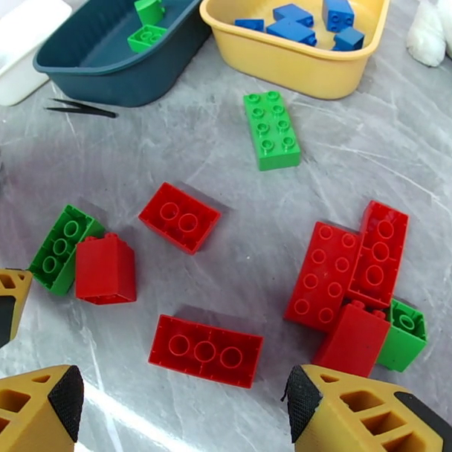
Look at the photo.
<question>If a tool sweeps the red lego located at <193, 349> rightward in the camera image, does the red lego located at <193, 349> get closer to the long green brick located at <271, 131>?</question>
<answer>yes</answer>
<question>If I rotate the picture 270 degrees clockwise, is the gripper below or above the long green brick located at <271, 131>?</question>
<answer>below</answer>
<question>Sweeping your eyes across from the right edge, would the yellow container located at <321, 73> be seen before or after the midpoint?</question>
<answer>before</answer>
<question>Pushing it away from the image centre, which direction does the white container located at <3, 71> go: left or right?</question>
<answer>left</answer>
